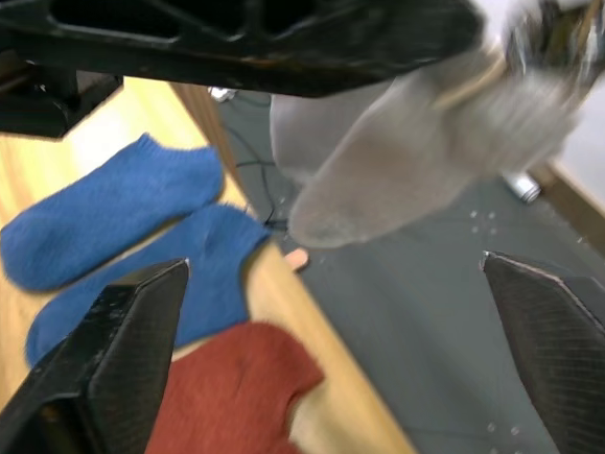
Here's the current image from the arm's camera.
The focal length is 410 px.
the spot at pixel x=225, y=325 depth	26.9 cm
lens-to-spot at pixel x=1, y=94 distance	7.7 cm
distance camera to the spot at pixel x=297, y=287	28.6 cm
proximity winner the spot at pixel x=554, y=195 vs the spot at pixel x=239, y=364	the spot at pixel x=239, y=364
the spot at pixel x=195, y=166 distance from lens	33.2 cm
camera depth of the spot at pixel x=135, y=255	30.1 cm
